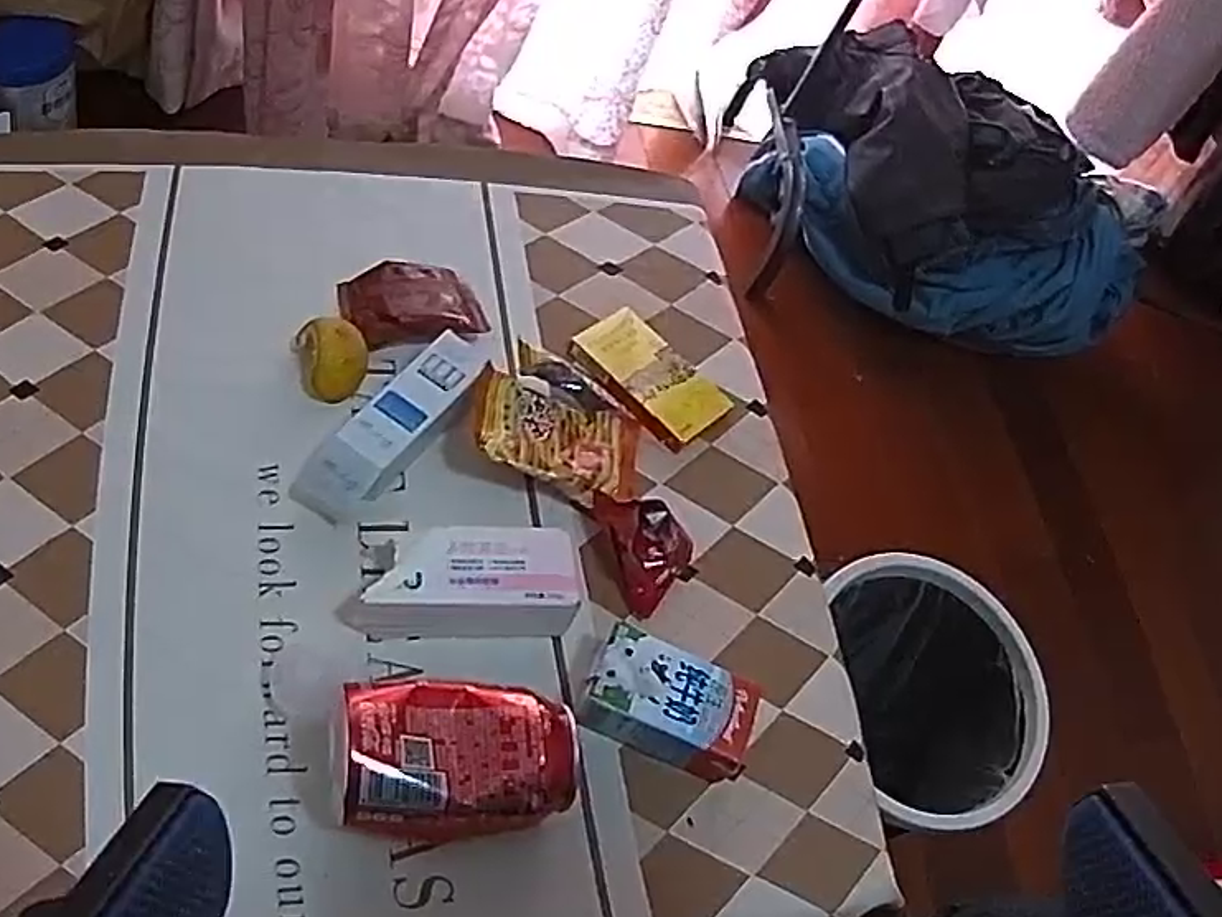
<question>A speaker who always confuses left and right asks for 'the right one' of the yellow fruit near (333,358) and the red wrapper in this picture. Which do they actually want, the red wrapper or the yellow fruit near (333,358)?</question>
<answer>the yellow fruit</answer>
<question>Which vertical edge of the picture, right or left, is nearest to the white-rimmed bin near (1031,696)?</question>
<answer>right</answer>
